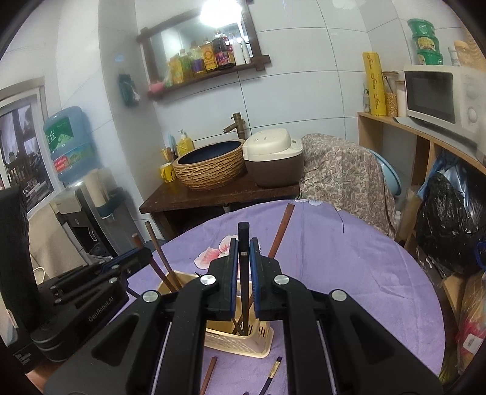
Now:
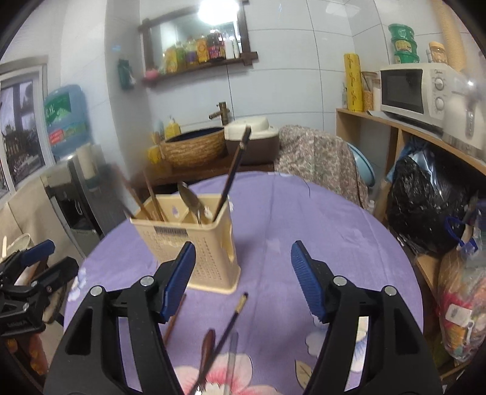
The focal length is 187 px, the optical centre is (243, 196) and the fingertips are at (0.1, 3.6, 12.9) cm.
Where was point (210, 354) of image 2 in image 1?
out of view
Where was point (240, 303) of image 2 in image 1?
[274, 367]
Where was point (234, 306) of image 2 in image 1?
[267, 370]
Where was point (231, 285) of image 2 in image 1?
[263, 349]
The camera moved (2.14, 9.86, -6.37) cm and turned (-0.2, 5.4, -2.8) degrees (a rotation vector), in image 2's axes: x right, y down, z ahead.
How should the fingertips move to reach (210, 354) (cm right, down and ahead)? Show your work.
Same point in image 1: out of view, so can't triangulate
Depth ≈ 18.6 cm
Right of the camera ≈ -4.5 cm
Down from the camera ≈ 21.8 cm
Offset = (right, down, depth) - fingertips = (-4.5, 21.8, 18.6) - (0.1, 3.6, 12.9) = (-4.6, 18.2, 5.7) cm
Would closing now pinch that exact spot? no
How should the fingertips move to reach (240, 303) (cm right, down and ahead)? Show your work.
Same point in image 1: (274, 367)
Lens distortion: too large to triangulate
Depth ≈ 26.5 cm
Right of the camera ≈ -0.4 cm
Down from the camera ≈ 17.2 cm
Offset = (right, down, depth) - fingertips = (-0.4, 17.2, 26.5) - (0.1, 3.6, 12.9) = (-0.5, 13.6, 13.6) cm
Would closing now pinch that exact spot? no
